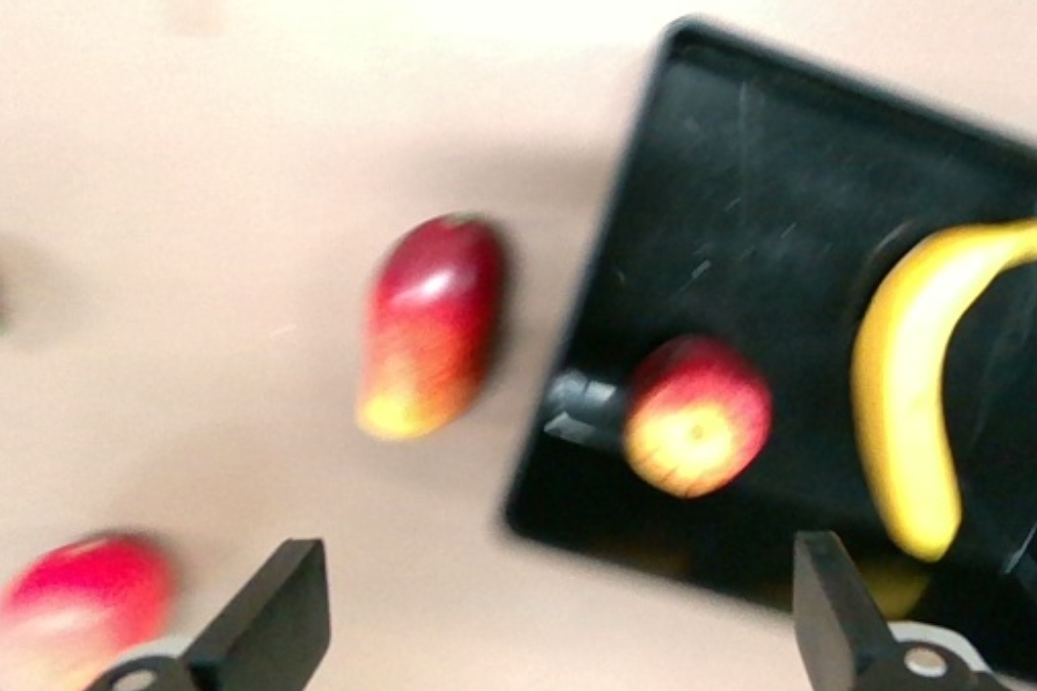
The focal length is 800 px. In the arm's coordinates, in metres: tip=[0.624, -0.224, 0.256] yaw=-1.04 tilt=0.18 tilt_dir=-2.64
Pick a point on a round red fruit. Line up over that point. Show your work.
Round red fruit: pixel (68, 614)
Spot straight below the gripper: (597, 241)
Gap right in the image ≈ -0.281 m
Gap up in the image ≈ -0.182 m
Image right, in the arm's axes = (cos(yaw), sin(yaw)) = (cos(-1.04), sin(-1.04)) = (0.506, -0.862)
Image up, in the arm's axes = (-sin(yaw), cos(yaw)) = (0.862, 0.506)
Move = gap right × image right + gap up × image up = -0.281 × (0.506, -0.862) + (-0.182) × (0.862, 0.506) = (-0.299, 0.150) m
Goal = tip + move = (0.624, -0.224) + (-0.299, 0.150) = (0.325, -0.074) m
Length of the move = √((-0.299)² + 0.150²) = 0.335 m
Already lined up (within 0.02 m)? 0.335 ≥ 0.02, so no
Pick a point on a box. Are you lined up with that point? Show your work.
Box: pixel (733, 185)
Spot straight below the gripper: (597, 241)
Gap right in the image ≈ 0.070 m
Gap up in the image ≈ 0.028 m
Image right, in the arm's axes = (cos(yaw), sin(yaw)) = (cos(-1.04), sin(-1.04)) = (0.506, -0.862)
Image up, in the arm's axes = (-sin(yaw), cos(yaw)) = (0.862, 0.506)
Move = gap right × image right + gap up × image up = 0.070 × (0.506, -0.862) + 0.028 × (0.862, 0.506) = (0.060, -0.046) m
Goal = tip + move = (0.624, -0.224) + (0.060, -0.046) = (0.684, -0.270) m
Length of the move = √(0.060² + (-0.046)²) = 0.076 m
Lined up (within 0.02 m)? 0.076 ≥ 0.02, so no
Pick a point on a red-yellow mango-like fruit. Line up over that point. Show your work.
Red-yellow mango-like fruit: pixel (432, 326)
Spot straight below the gripper: (597, 241)
Gap right in the image ≈ -0.078 m
Gap up in the image ≈ -0.026 m
Image right, in the arm's axes = (cos(yaw), sin(yaw)) = (cos(-1.04), sin(-1.04)) = (0.506, -0.862)
Image up, in the arm's axes = (-sin(yaw), cos(yaw)) = (0.862, 0.506)
Move = gap right × image right + gap up × image up = -0.078 × (0.506, -0.862) + (-0.026) × (0.862, 0.506) = (-0.062, 0.054) m
Goal = tip + move = (0.624, -0.224) + (-0.062, 0.054) = (0.562, -0.170) m
Length of the move = √((-0.062)² + 0.054²) = 0.082 m
Already lined up (within 0.02 m)? 0.082 ≥ 0.02, so no
